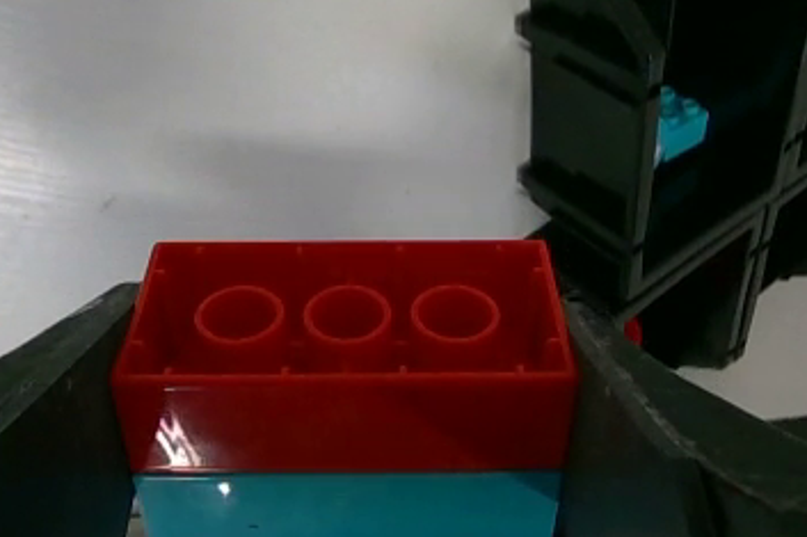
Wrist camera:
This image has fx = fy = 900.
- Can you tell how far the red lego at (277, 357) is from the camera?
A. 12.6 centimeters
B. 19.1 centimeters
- A
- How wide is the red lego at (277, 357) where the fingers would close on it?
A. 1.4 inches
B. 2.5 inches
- A
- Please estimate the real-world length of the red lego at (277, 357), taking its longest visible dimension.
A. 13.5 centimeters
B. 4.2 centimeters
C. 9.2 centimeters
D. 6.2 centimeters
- D
